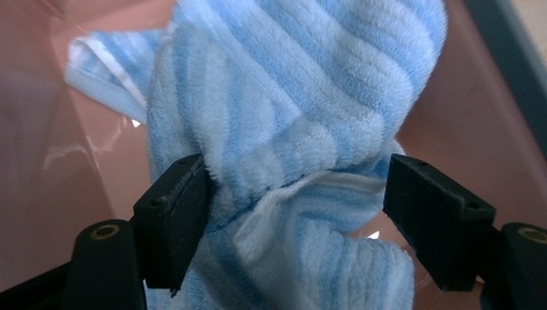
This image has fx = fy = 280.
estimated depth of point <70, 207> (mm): 138
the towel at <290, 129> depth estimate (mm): 96
